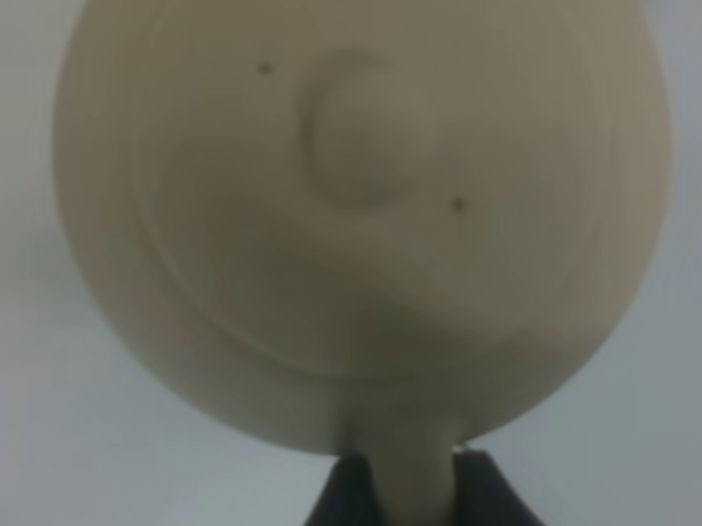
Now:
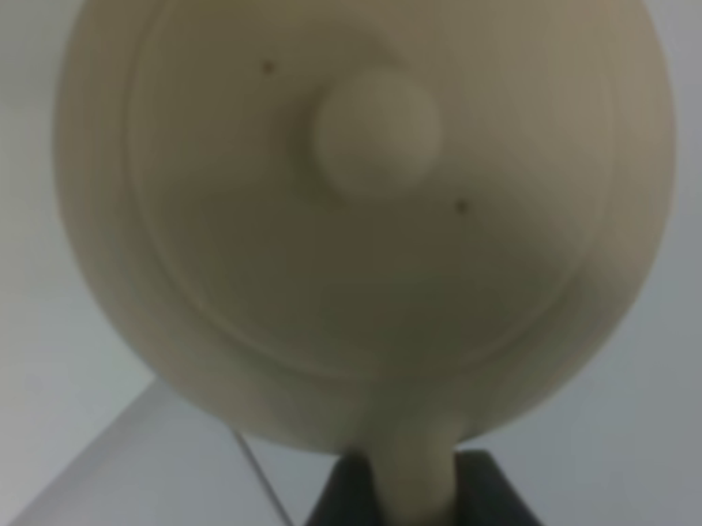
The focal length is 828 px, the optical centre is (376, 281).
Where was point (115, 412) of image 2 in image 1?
hidden
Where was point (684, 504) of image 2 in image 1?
out of view
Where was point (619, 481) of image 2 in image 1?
out of view
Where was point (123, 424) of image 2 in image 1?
hidden
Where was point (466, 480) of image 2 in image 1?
on the gripper
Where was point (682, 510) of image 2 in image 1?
out of view
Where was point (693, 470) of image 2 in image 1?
out of view
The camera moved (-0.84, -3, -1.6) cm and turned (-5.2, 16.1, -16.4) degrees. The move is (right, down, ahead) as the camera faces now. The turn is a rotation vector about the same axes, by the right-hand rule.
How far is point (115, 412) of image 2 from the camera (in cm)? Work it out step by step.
Same point in image 1: hidden, so can't triangulate
Depth by eye: about 38.2 cm
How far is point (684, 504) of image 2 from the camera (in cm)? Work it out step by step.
Same point in image 1: out of view, so can't triangulate
Depth by eye: about 32.6 cm
